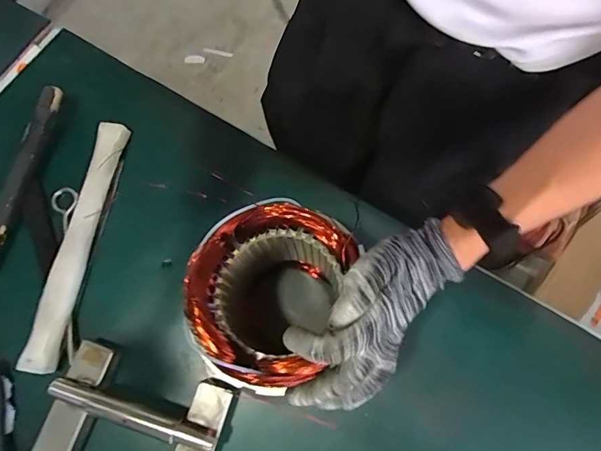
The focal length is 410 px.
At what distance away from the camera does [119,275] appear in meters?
0.492

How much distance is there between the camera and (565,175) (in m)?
0.280

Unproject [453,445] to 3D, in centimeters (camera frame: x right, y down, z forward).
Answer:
(16.6, 23.9, 44.1)

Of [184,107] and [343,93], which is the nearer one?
[343,93]

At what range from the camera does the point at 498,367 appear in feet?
1.502

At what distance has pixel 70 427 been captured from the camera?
449mm

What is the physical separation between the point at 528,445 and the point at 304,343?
0.321 metres

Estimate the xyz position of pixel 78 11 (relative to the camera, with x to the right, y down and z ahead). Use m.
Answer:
(-0.718, -0.693, 1.381)

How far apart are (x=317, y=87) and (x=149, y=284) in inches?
11.77

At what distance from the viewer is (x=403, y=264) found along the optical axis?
0.984 feet

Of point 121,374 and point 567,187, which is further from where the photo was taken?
point 121,374

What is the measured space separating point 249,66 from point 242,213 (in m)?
1.159

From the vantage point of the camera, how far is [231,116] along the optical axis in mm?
1320

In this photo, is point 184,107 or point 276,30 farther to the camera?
point 276,30

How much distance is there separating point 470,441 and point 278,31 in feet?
4.384

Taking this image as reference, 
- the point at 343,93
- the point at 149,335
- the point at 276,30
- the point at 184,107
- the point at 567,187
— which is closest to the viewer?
the point at 567,187

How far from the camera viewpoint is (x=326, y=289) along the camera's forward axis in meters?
0.470

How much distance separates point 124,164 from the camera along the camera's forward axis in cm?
52.7

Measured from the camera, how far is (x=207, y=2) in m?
1.482

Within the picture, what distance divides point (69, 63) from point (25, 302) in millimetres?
303

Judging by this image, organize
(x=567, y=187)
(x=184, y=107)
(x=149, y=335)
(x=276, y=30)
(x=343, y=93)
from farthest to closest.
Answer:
(x=276, y=30) > (x=184, y=107) > (x=149, y=335) > (x=343, y=93) > (x=567, y=187)

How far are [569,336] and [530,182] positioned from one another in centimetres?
25.8

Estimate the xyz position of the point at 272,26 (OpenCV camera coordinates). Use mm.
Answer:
(-91, -667, 1394)
